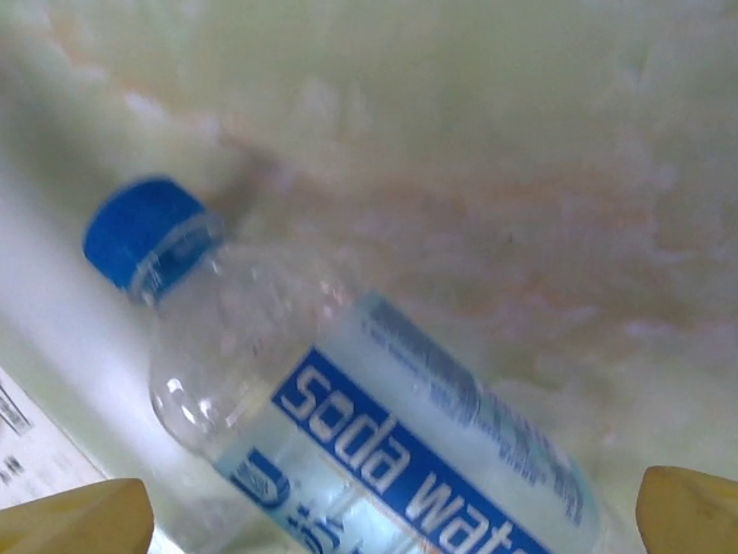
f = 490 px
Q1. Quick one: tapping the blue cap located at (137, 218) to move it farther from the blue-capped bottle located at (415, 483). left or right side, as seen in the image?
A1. right

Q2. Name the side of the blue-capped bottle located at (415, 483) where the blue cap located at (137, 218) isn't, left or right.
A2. right

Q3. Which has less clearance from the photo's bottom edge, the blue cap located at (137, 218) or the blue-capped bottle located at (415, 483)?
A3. the blue-capped bottle

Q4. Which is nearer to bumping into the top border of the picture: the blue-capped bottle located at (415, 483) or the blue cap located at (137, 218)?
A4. the blue cap

